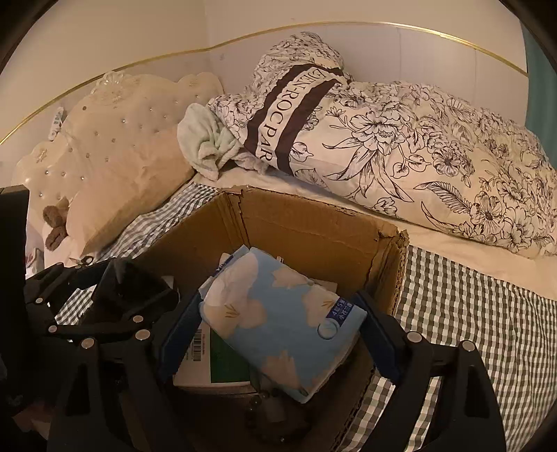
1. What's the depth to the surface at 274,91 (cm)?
I'd estimate 42.9 cm.
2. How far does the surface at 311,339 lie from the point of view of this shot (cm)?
Around 8.8 cm.
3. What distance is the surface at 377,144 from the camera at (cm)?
Its depth is about 36.0 cm.
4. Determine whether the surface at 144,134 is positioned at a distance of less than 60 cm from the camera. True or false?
False
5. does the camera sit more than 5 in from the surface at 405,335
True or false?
False
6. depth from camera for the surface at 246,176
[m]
Close to 0.615 m.
